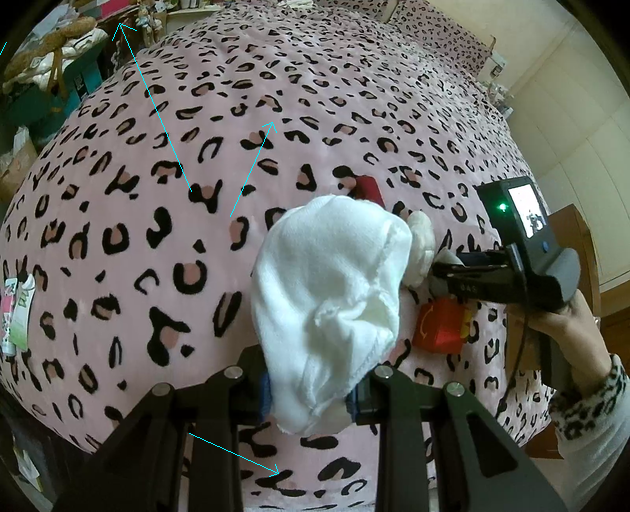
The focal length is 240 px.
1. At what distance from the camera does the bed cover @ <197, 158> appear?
9.4 inches
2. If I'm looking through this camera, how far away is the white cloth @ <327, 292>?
3.4 inches
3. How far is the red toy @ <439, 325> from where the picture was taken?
8.6 inches
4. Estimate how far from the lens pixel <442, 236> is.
11.8 inches
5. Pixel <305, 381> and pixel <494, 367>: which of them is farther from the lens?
pixel <494, 367>
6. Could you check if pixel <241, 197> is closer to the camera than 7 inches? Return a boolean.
false
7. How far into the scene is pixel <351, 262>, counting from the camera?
3.4 inches
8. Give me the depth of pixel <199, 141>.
9.7 inches
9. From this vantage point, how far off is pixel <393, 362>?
9.3 inches
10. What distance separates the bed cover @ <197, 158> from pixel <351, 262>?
9.6 inches
